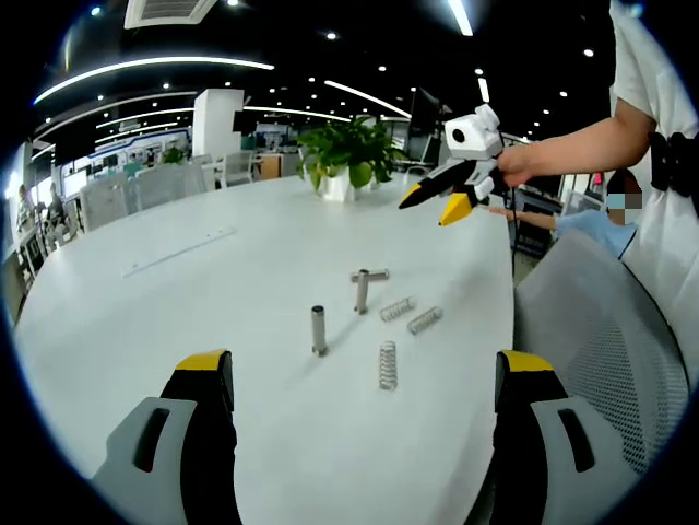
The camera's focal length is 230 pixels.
> Need depth of pixel (447, 432) from the camera.
14.5 centimeters.
> The spring located at (387, 364) vs pixel (264, 243), which is nearer the lens?
The spring located at (387, 364).
> closer one? pixel (400, 97) / pixel (417, 223)
Pixel (417, 223).
> What distance is pixel (165, 295) from the camera at?
25.6 centimeters.
> Give me the range from the camera to pixel (419, 153).
176.2 centimeters.
